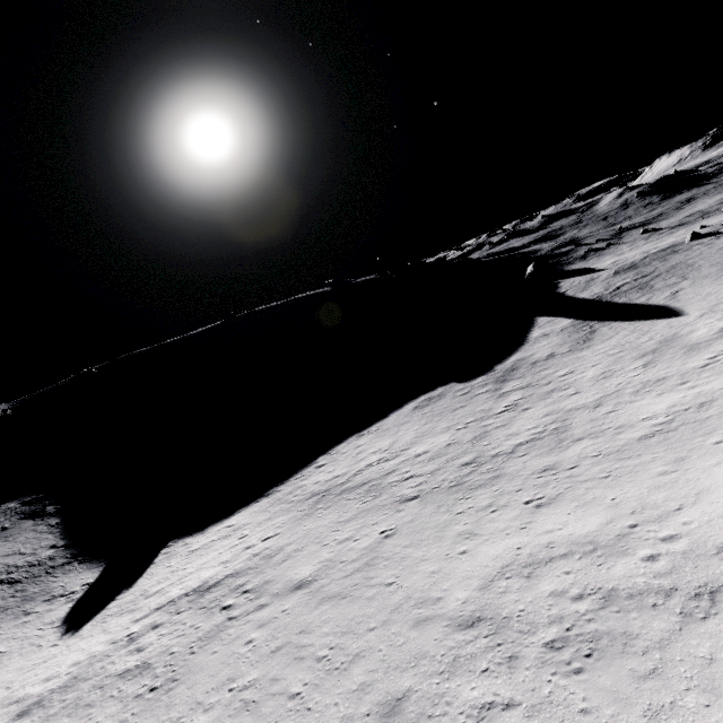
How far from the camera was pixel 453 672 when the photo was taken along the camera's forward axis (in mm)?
9039

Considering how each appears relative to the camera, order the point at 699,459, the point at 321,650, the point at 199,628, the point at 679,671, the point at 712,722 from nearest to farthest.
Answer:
1. the point at 712,722
2. the point at 679,671
3. the point at 321,650
4. the point at 699,459
5. the point at 199,628

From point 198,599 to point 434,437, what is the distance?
56.1 ft

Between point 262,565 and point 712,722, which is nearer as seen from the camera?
point 712,722

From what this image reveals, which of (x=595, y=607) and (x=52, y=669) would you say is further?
(x=52, y=669)

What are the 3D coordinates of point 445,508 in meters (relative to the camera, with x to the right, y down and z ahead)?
(3.85, 6.74, 16.52)

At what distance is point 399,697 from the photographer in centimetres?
902

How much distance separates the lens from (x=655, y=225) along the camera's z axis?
255 ft

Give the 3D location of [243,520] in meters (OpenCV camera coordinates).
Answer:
(-9.27, 12.47, 28.39)

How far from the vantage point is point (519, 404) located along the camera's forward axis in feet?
84.5

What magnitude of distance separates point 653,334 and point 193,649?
34871 mm

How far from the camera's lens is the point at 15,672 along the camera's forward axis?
19188 millimetres

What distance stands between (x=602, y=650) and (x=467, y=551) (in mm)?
5323

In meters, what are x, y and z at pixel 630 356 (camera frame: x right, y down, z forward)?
(19.31, -0.36, 25.91)

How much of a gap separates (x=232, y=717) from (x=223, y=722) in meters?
0.28

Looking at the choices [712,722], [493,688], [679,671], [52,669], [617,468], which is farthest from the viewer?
[52,669]

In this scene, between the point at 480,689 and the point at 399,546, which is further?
the point at 399,546

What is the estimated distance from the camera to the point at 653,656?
755 centimetres

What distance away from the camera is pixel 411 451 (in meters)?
25.5

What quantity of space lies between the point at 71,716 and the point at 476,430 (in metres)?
23.2

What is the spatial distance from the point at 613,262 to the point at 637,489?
54.8 metres

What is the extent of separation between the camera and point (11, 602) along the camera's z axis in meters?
27.2

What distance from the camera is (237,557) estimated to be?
2194cm
